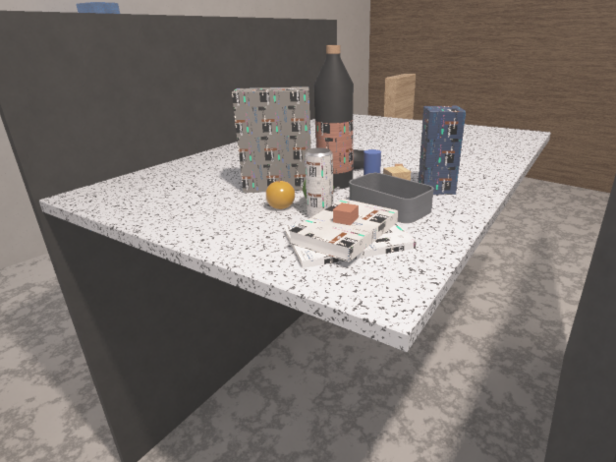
What's the camera's distance to the cylinder at pixel 371,161?
[A] 53.5 inches
[B] 75.5 inches
[C] 37.9 inches
[D] 26.9 inches
C

If I'm looking through this camera, how far away is point 24,372?
[A] 40.3 inches
[B] 71.8 inches
B

what is distance between the can at pixel 318,180 and the box at pixel 441,147
[A] 25.0 inches
[B] 11.6 inches
[C] 53.7 inches
B

If you stretched a string from the book at pixel 343,235 straight to the cylinder at pixel 371,161, how long would it be?
[A] 50.4 inches
[B] 13.7 inches
[C] 26.3 inches
B

Tell me the distance between the camera and the box at pixel 441,147.
[A] 34.6 inches
[B] 314.1 inches
[C] 150.6 inches
[D] 72.2 inches
A

Quick one: how much further out is point 565,288 than the book at pixel 343,235?
[A] 59.0 inches
[B] 137.6 inches
[C] 90.0 inches
A

i need the depth for the can at pixel 318,180
[A] 4.4 inches
[B] 8.4 inches
[C] 16.1 inches
[D] 30.9 inches
D

